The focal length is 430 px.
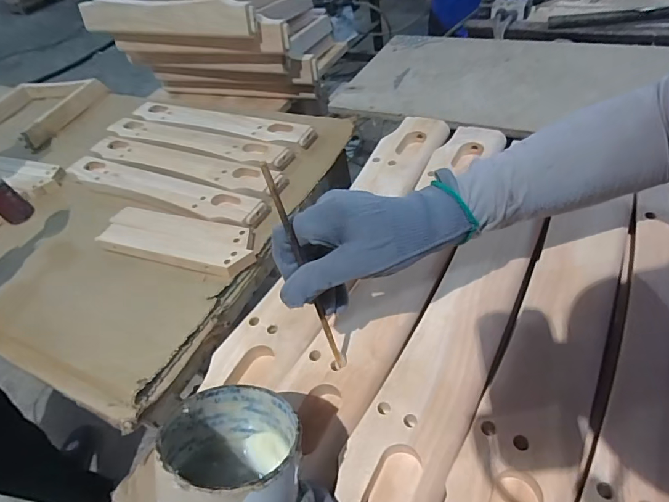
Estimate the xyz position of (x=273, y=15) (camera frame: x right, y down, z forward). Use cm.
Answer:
(-15.1, -57.7, 105.1)

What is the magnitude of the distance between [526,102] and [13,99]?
148.9 centimetres

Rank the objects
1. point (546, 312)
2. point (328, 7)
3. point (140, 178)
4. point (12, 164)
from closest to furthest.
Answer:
point (546, 312) → point (140, 178) → point (12, 164) → point (328, 7)

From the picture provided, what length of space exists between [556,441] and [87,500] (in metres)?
1.359

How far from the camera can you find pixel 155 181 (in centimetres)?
82.5

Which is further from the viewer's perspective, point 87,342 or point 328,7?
point 328,7

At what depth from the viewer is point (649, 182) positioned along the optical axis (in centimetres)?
33.4

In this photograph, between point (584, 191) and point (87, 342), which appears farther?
point (87, 342)

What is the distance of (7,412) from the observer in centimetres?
109.5

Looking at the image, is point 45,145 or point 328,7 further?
point 328,7

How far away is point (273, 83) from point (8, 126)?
0.869 metres

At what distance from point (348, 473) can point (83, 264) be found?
615 mm

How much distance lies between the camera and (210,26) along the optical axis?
2.979ft

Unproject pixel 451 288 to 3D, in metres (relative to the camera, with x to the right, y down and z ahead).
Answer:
(0.108, 0.034, 0.396)

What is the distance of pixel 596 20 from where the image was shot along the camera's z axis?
82.3 centimetres

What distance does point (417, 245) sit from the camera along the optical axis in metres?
0.284

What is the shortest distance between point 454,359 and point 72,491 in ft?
4.219

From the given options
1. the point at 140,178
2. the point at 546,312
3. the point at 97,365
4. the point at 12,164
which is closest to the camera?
the point at 546,312

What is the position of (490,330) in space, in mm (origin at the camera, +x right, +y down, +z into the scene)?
(132, 67, 365)

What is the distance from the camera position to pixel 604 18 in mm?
822

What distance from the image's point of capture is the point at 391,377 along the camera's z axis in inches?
13.59

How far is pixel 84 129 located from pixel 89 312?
733 mm

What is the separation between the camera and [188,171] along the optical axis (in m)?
0.823
